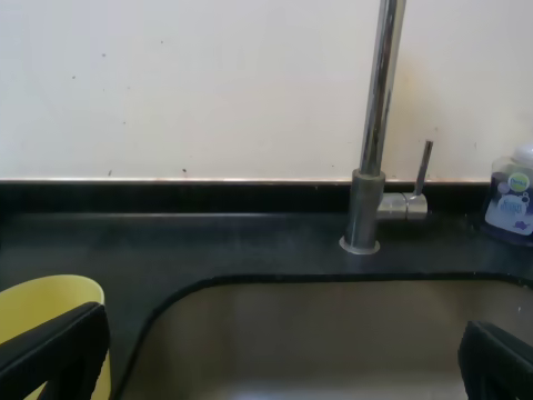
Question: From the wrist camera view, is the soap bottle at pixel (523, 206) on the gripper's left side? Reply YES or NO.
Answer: NO

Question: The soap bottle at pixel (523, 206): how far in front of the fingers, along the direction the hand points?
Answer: 31.7 cm

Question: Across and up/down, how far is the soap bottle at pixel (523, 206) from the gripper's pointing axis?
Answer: 28.5 cm right, 13.7 cm down

